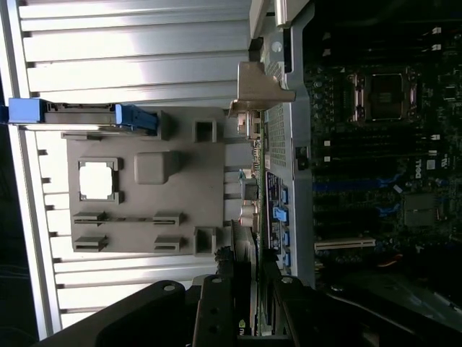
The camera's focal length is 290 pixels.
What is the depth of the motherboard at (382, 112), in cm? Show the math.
Physical span: about 31.6 cm
Endpoints: (382, 27), (382, 265)
Apparent span = 265 - 27 = 238 px
Distance from the camera = focal length * physical span / apparent span = 290 * 31.6 / 238 = 38.5 cm
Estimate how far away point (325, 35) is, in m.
0.356
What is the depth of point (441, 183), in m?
0.396
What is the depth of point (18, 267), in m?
1.293
